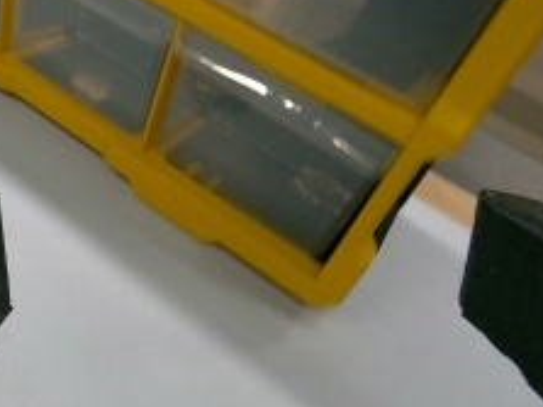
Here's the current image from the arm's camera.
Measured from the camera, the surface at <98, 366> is 21.8 centimetres away.
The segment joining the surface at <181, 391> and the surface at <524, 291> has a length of 17.0 centimetres.
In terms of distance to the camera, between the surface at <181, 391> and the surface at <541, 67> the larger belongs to the surface at <541, 67>.
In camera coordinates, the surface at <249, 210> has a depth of 29.1 centimetres.
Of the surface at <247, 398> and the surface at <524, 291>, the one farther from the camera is the surface at <247, 398>.
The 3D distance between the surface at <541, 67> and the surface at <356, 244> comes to 125.6 centimetres.
